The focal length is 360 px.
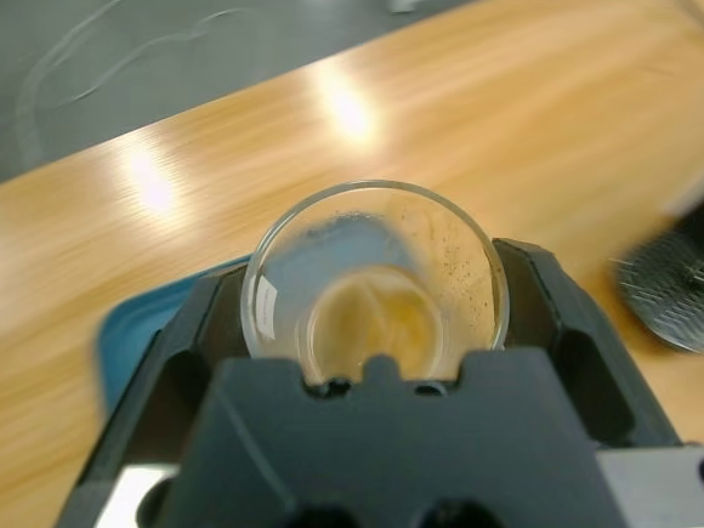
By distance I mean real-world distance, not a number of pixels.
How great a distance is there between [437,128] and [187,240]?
247 millimetres

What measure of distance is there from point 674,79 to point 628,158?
133 millimetres

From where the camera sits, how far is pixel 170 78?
1.538 meters

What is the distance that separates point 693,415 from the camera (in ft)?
0.737

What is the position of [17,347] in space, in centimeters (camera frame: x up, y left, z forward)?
(-6.4, 25.3, 27.8)

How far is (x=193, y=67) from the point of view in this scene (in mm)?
1558

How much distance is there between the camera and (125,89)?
1526 mm

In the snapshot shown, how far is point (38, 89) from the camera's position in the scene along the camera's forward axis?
156.3 cm

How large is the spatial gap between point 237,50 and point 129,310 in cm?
164.4

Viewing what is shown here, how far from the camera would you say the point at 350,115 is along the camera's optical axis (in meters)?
0.359

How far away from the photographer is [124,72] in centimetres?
157.1

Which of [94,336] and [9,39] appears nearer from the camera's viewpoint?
[94,336]

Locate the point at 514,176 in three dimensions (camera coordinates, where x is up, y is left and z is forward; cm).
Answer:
(7.8, -14.4, 31.7)

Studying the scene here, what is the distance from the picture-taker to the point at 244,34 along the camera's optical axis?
5.374ft

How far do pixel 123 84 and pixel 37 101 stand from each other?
0.360 m

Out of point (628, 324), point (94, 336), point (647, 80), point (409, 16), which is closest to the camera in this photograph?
point (628, 324)

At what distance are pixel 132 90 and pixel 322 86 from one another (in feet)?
4.959

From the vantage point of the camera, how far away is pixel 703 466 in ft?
0.142

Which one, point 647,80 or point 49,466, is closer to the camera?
point 49,466

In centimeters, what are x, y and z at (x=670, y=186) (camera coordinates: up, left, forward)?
(6.9, -28.0, 30.4)

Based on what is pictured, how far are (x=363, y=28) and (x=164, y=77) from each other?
85.8cm

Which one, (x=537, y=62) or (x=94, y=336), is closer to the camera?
(x=94, y=336)

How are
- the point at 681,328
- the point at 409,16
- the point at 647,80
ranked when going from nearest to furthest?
the point at 681,328 → the point at 647,80 → the point at 409,16
